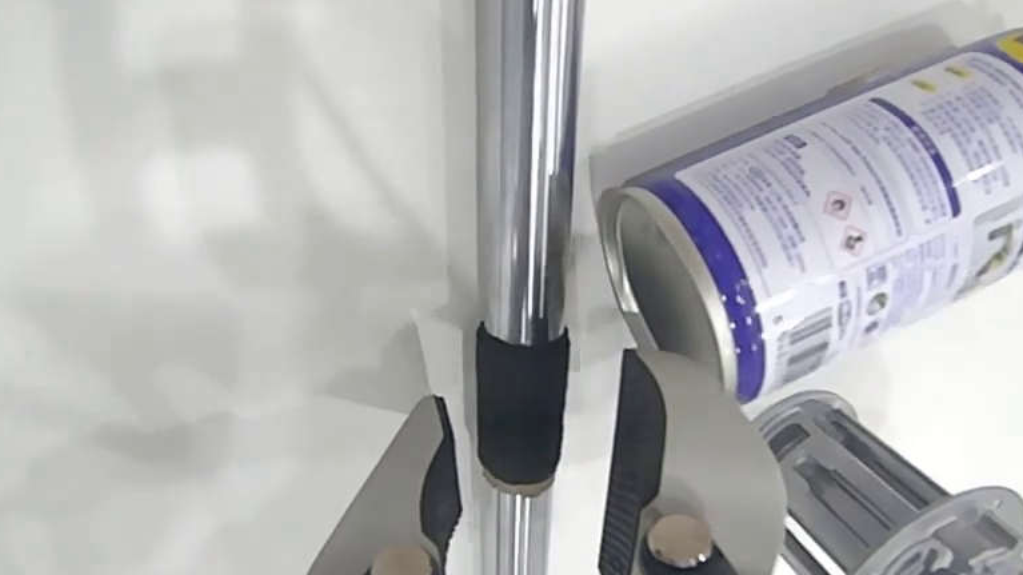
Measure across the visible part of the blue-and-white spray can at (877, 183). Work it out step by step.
True size ≈ 4.3 cm
Edge pixels: (837, 95), (934, 310)
Apparent size = √((934 − 837)² + (310 − 95)²) = 236 px
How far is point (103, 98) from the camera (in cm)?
9.4
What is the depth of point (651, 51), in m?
0.12
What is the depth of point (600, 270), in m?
0.14
